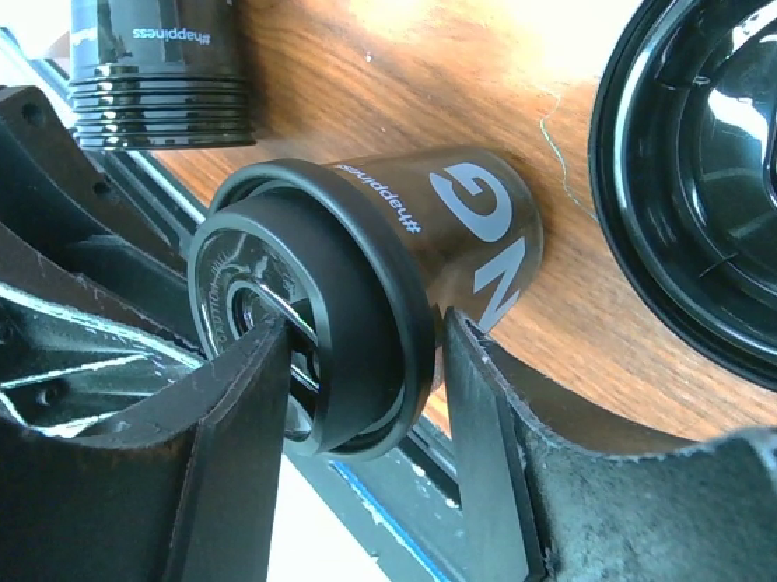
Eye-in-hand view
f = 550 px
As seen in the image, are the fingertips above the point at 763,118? No.
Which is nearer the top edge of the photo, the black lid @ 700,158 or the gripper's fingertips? The black lid @ 700,158.
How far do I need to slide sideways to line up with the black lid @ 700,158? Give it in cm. Right 7.3 cm.
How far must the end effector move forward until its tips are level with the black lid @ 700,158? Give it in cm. ~1.1 cm.
